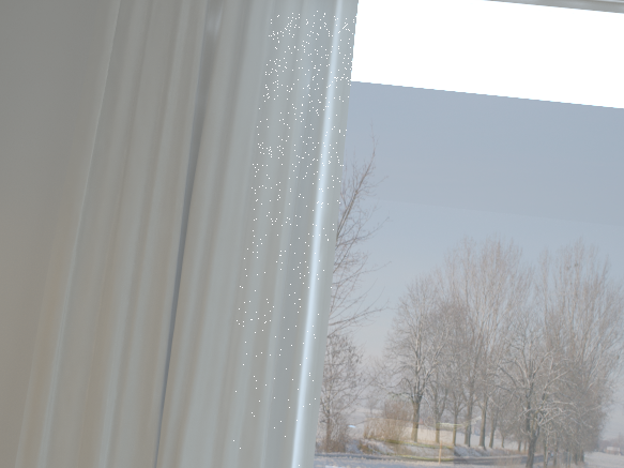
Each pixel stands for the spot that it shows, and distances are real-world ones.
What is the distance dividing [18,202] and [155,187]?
399 mm

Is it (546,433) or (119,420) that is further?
(546,433)

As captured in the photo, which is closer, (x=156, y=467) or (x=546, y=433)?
(x=156, y=467)

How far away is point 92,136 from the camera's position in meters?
2.49

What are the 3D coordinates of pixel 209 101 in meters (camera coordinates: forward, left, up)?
(2.48, 0.27, 0.35)

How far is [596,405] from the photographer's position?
2556 millimetres

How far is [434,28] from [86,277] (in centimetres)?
119

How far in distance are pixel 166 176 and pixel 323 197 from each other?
16.5 inches

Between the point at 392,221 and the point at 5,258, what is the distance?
1.06 metres

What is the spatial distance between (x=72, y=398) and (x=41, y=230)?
47 cm

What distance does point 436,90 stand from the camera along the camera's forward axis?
2665 millimetres

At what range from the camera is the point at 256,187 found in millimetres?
2456

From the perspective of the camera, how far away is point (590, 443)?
255 cm

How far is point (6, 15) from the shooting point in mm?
2617

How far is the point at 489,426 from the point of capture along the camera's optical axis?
8.38ft

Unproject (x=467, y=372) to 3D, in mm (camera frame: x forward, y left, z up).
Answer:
(2573, -418, -373)

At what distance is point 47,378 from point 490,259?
4.01 feet

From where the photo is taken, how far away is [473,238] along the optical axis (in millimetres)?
2615

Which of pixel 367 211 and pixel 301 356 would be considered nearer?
pixel 301 356

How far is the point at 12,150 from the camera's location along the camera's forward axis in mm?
2571

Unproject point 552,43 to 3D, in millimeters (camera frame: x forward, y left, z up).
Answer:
(2676, -671, 531)
